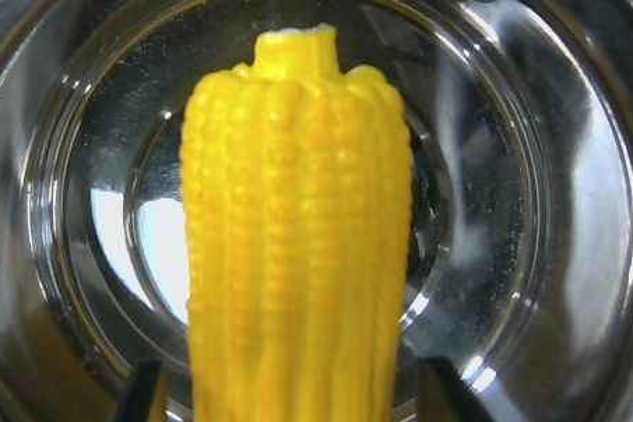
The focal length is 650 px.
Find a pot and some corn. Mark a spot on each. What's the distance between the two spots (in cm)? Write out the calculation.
Pot: at (57, 310), depth: about 25.1 cm
Corn: at (296, 157), depth: about 15.7 cm
Gap in the image plane: about 10.3 cm
Depth gap = 25.1 - 15.7 = 9.4 cm
Distance = sqrt(gap in the image plane^2 + depth gap^2) = sqrt(10.3^2 + 9.4^2) = 13.9 cm
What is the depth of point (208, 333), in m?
0.17
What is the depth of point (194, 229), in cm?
16.7
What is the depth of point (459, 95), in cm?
25.2
